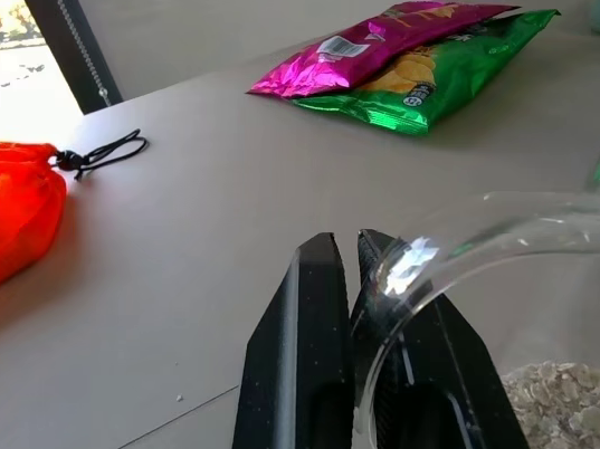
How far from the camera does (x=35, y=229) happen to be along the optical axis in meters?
0.257

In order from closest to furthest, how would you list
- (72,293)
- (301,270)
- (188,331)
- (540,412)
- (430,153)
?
(301,270)
(540,412)
(188,331)
(72,293)
(430,153)

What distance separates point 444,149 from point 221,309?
0.562ft

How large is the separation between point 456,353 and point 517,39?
351 mm

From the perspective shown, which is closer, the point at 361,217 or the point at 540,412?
the point at 540,412

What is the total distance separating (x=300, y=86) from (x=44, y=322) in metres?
0.252

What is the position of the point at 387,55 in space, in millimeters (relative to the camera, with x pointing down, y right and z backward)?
(-127, 65, -326)

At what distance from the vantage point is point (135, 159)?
0.359 meters

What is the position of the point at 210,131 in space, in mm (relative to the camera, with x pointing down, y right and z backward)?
(-79, -76, -373)

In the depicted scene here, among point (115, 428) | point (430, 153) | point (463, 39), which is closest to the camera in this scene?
point (115, 428)

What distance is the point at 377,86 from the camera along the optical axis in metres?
0.313

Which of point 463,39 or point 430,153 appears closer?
point 430,153

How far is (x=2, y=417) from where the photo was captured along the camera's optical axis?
183mm

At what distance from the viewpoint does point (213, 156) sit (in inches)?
13.17

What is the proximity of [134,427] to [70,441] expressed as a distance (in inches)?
0.97

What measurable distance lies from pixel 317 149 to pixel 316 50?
0.344 ft

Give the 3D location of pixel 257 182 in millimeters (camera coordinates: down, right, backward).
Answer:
(-28, -28, -292)

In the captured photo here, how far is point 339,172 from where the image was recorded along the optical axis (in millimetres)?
282

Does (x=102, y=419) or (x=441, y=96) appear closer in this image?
(x=102, y=419)

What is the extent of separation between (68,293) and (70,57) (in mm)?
498

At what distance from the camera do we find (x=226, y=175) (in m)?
0.307

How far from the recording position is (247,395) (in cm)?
6.1

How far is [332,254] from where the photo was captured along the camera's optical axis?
3.19 inches
